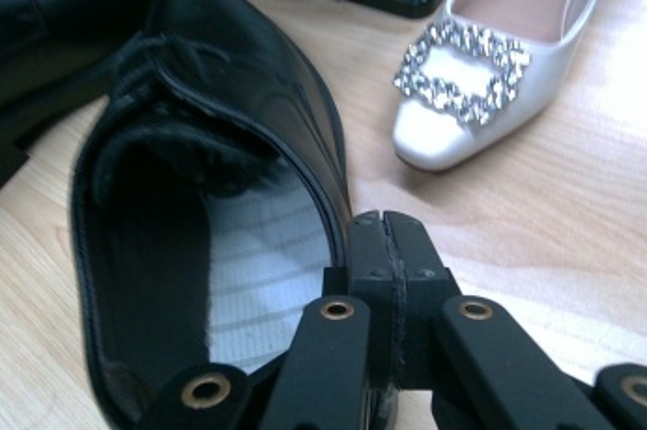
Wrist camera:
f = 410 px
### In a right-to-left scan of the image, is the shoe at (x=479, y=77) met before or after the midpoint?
Before

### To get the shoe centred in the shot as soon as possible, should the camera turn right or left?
Right

